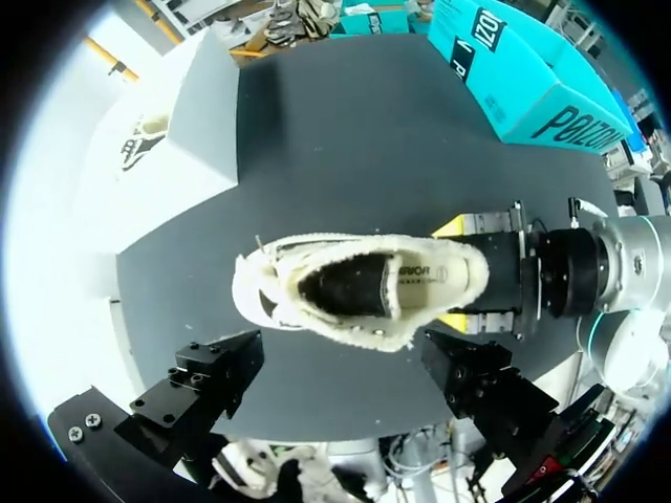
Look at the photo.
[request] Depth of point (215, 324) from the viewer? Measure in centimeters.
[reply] Estimated at 26.4 centimeters.
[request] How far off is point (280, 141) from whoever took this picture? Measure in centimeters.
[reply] The camera is 26.6 centimeters from point (280, 141).
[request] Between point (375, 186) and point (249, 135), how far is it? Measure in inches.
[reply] About 8.0 inches.
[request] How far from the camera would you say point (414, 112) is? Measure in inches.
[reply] The depth is 9.8 inches.
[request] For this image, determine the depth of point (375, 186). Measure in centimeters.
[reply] About 25.0 centimeters from the camera.
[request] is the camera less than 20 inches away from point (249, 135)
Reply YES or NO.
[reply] YES.
